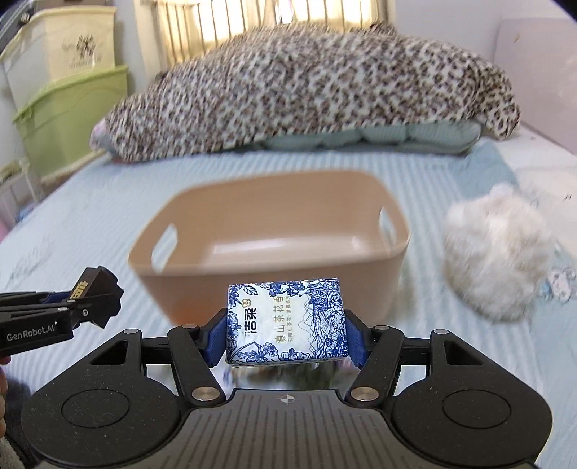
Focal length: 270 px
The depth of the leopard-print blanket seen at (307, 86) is 0.62 metres.
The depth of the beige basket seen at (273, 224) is 0.42 metres.
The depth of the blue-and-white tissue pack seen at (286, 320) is 0.12 metres.
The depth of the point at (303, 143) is 0.74 metres.
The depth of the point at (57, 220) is 0.62 metres.
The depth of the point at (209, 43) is 1.53 metres.
